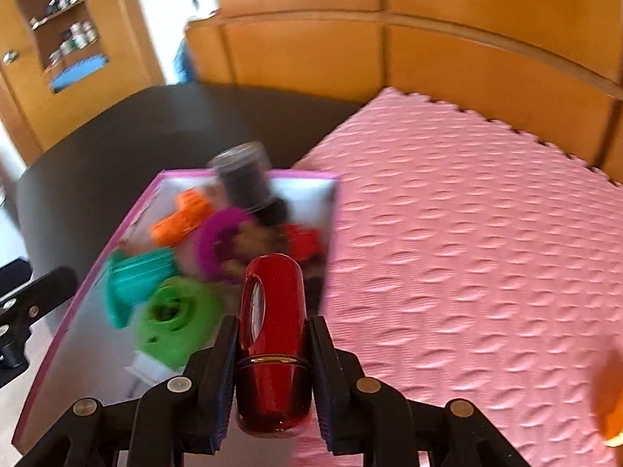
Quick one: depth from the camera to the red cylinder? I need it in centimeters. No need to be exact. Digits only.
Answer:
9
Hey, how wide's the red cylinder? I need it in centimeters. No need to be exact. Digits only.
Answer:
2
